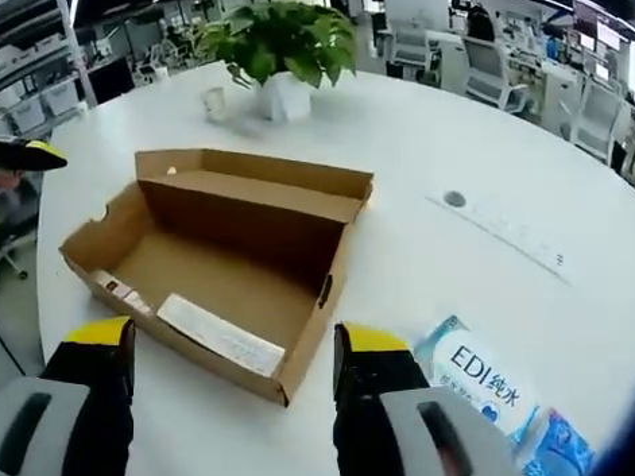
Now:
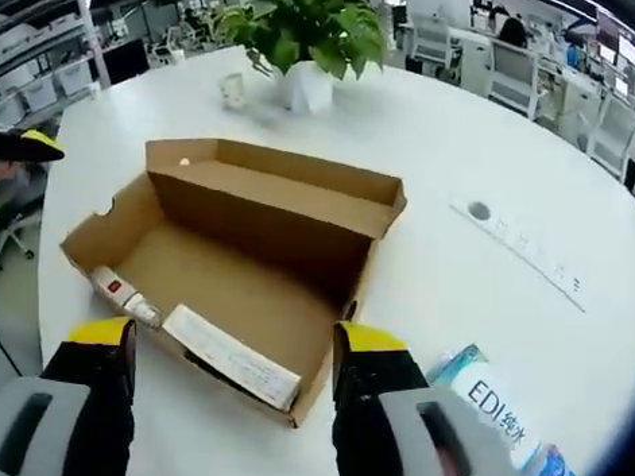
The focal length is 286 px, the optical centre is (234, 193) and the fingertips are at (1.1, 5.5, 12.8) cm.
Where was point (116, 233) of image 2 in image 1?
[111, 238]
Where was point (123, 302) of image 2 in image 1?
[120, 297]
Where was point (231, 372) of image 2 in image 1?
[220, 349]
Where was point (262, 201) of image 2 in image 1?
[244, 199]
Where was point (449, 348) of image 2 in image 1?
[430, 322]
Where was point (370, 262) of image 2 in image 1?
[342, 245]
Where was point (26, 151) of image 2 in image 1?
[30, 161]
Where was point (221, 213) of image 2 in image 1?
[208, 215]
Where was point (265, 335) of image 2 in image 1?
[251, 315]
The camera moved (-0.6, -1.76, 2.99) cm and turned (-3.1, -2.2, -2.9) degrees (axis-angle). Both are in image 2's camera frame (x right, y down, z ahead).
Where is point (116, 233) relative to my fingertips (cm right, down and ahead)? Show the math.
Match in image 1: (111, 238)
Lens distortion: small
With the camera's turn undone = (111, 238) rotated by (3.1, 2.2, 2.9) degrees = (123, 216)
Disparity in y = 216 - 233 = -17 px
Pixels from centre = 216 - 193 = 23 px
Depth = (focal length * move down - pixels from centre * move ahead) / disparity = (286 * (-1.76) - 23 * 2.99) / (-17) = (-503.36 - 68.77) / (-17) = -572.13 / (-17) = 33.7 cm
Right of the camera: about -14.8 cm
Down from the camera: about 5.1 cm
Offset = (right, down, depth) - fingertips = (-14.8, 5.1, 33.7) - (1.1, 5.5, 12.8) = (-15.9, -0.4, 20.9) cm
Would closing now pinch that exact spot? no
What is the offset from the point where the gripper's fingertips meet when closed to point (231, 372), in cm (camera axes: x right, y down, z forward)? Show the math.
Match in image 1: (220, 349)
Lens distortion: too large to triangulate
Depth: about 17.1 cm
Right of the camera: about -0.2 cm
Down from the camera: about 12.5 cm
Offset = (right, down, depth) - fingertips = (-0.2, 12.5, 17.1) - (1.1, 5.5, 12.8) = (-1.3, 7.0, 4.3) cm
Would closing now pinch that exact spot? no
